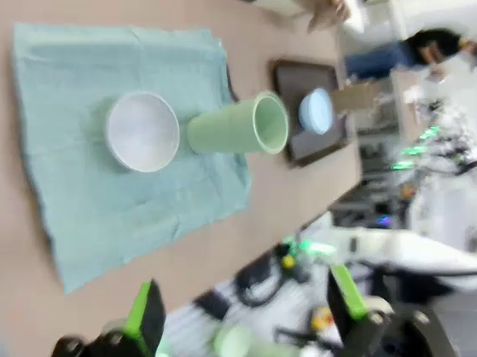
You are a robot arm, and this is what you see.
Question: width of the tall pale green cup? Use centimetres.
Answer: 7.9

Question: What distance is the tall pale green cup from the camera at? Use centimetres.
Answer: 44.3

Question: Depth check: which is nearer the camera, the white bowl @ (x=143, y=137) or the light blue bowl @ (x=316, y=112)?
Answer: white bowl

